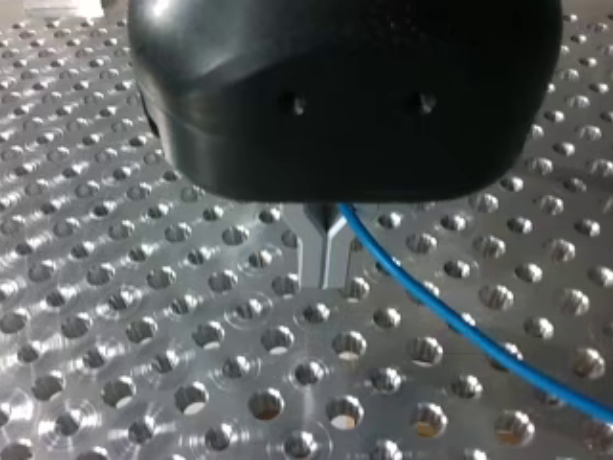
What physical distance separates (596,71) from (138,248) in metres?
0.20

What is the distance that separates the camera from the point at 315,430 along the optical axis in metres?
0.14

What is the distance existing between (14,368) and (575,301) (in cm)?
16.0

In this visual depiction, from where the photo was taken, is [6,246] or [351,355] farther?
[6,246]

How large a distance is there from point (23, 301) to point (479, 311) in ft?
0.45

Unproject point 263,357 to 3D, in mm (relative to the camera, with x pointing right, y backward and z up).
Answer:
(-12, -160, -35)

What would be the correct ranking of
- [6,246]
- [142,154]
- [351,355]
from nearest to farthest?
1. [351,355]
2. [6,246]
3. [142,154]

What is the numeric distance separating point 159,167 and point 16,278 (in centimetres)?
6.5

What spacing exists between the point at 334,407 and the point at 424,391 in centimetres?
2.3

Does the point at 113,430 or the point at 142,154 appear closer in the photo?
the point at 113,430

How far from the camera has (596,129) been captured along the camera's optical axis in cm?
22.2

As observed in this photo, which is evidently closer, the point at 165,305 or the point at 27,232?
the point at 165,305

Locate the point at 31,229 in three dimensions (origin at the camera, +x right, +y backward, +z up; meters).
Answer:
(-0.097, -0.201, 0.000)

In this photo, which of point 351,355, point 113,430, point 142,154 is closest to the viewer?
point 113,430

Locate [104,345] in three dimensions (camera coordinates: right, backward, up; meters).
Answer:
(-0.058, -0.165, -0.033)

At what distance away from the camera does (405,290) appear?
17.4 centimetres

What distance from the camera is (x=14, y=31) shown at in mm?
308

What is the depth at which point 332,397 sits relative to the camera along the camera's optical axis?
5.91 inches

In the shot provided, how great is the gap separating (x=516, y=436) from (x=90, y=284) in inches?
5.12

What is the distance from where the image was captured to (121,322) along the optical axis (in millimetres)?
171

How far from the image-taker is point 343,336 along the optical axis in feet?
0.54

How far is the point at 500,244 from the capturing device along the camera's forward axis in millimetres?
184

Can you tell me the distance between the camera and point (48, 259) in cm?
19.0
